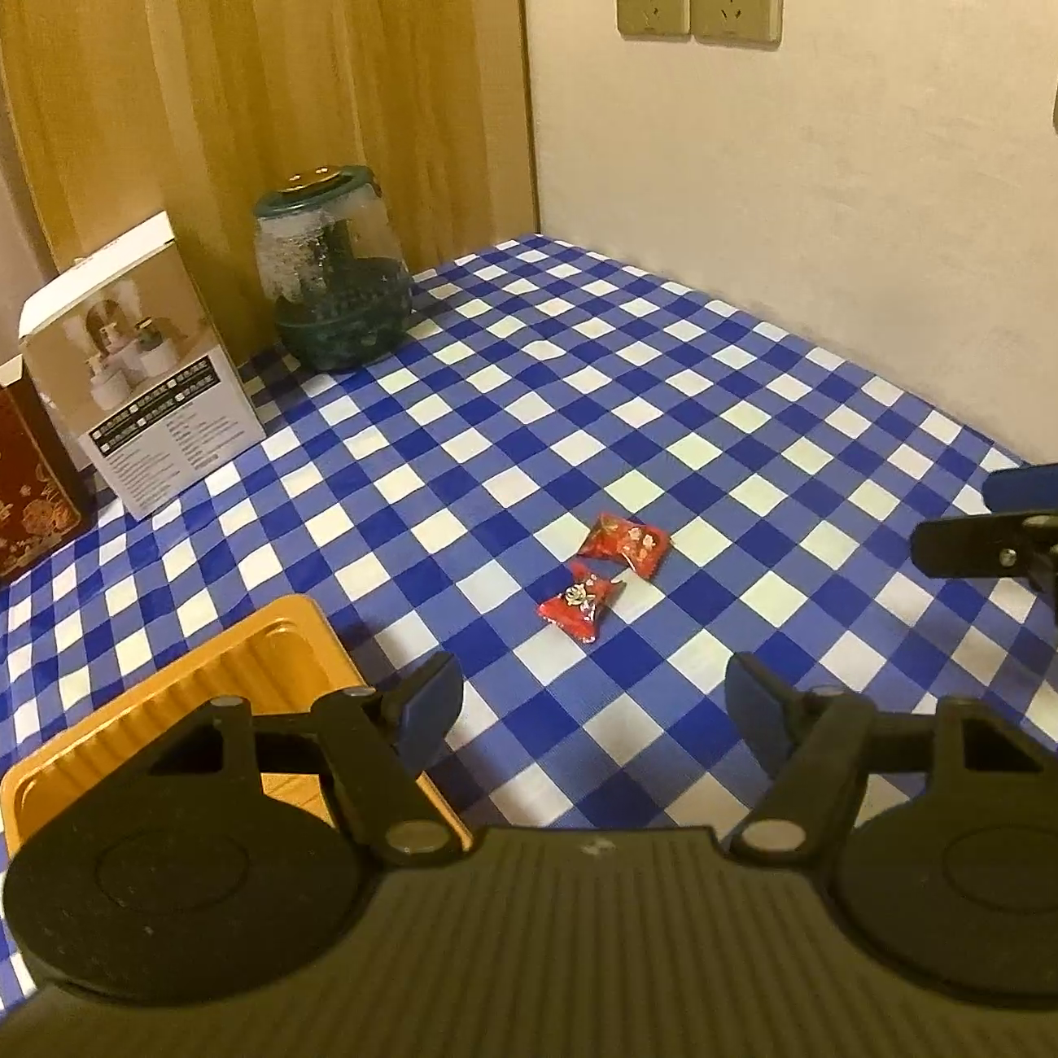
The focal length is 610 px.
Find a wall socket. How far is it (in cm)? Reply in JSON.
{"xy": [718, 19], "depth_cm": 36.2}
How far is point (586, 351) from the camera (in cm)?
49.2
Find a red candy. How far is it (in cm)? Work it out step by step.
Location: (578, 611)
Edges: (563, 629), (594, 573)
Apparent span = sqrt((594 - 563)**2 + (629 - 573)**2) = 64 px
Actual span ~ 3.3 cm
Distance from the camera = focal length * actual span / apparent span = 610 * 3.3 / 64 = 31.5 cm
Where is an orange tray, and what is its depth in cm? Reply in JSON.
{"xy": [284, 655], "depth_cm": 25.9}
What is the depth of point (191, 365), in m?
0.36
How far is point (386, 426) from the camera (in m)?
0.44
